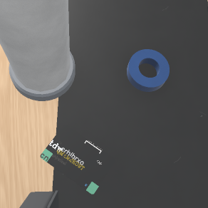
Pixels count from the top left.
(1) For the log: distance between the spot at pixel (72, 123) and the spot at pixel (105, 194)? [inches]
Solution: I'd say 4.0 inches.
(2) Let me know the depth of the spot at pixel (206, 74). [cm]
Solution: Depth: 48.9 centimeters.
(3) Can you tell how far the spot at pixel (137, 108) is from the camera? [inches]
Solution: Looks like 18.2 inches.
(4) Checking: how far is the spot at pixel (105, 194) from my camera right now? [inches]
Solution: Roughly 16.7 inches from the viewpoint.
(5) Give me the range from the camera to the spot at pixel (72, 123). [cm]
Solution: Around 44.8 centimeters.
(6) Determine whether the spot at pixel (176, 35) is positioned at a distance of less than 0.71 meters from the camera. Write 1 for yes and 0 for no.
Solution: 1
